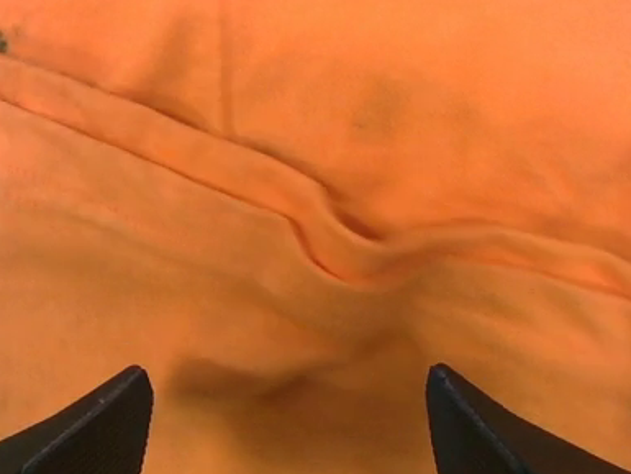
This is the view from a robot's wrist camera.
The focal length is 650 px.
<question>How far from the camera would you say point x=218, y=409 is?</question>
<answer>~171 millimeters</answer>
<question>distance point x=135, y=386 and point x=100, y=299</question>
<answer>~46 millimeters</answer>
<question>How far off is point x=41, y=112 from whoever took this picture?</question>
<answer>~170 millimeters</answer>
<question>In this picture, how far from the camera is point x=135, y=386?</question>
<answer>~134 millimeters</answer>
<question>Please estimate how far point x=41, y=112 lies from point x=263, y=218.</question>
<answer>~67 millimeters</answer>
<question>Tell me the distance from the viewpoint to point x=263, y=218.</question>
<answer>~156 millimeters</answer>
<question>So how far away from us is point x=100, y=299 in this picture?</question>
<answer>~172 millimeters</answer>
